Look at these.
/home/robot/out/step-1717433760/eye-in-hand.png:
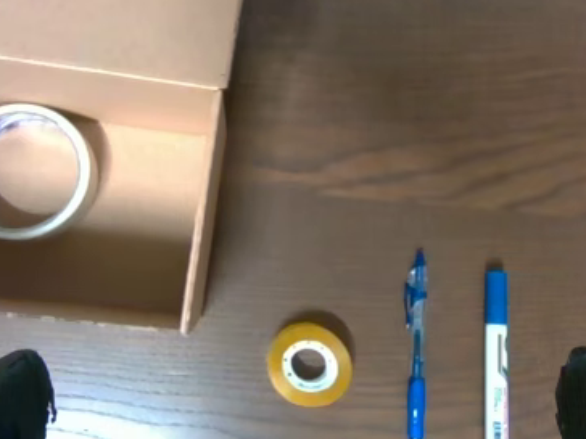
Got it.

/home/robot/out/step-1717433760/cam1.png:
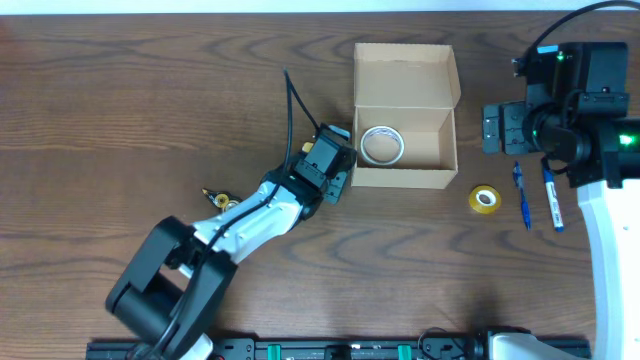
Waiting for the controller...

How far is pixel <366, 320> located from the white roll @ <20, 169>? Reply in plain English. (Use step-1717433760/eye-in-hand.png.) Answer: Straight line: 10.5 inches.
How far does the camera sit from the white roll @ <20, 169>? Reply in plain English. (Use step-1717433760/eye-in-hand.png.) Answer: The camera is 14.3 inches from the white roll @ <20, 169>.
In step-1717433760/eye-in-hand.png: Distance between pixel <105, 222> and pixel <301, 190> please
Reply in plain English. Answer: ~5.5 inches
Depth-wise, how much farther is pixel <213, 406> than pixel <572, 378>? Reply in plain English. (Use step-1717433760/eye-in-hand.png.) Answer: 10.7 inches farther.
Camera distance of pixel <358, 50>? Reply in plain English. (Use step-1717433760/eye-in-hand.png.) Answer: The camera is 15.6 inches from pixel <358, 50>.
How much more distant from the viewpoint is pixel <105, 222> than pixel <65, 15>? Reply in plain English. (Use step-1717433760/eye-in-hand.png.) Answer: About 3.1 inches.
